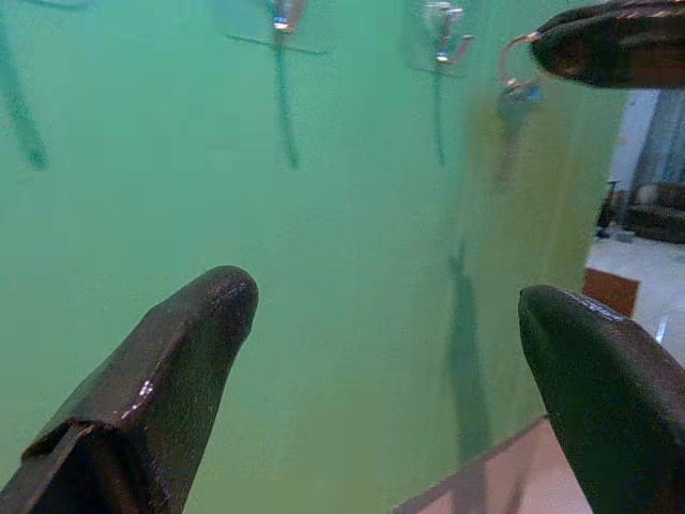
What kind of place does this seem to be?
It seems to be indoors, in a room with a pale floor.
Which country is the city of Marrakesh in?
Marrakesh is in Morocco.
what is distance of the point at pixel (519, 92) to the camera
315 millimetres
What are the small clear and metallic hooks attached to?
They are on the green panel.
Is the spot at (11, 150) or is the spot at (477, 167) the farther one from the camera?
The spot at (477, 167)
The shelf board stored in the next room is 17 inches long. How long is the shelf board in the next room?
It is 17 inches long.
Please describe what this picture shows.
Dark, shiny gripper fingers are in front of a green panel with small hooks along its upper part, and part of a room can be seen at the right.
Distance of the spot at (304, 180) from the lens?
220 millimetres
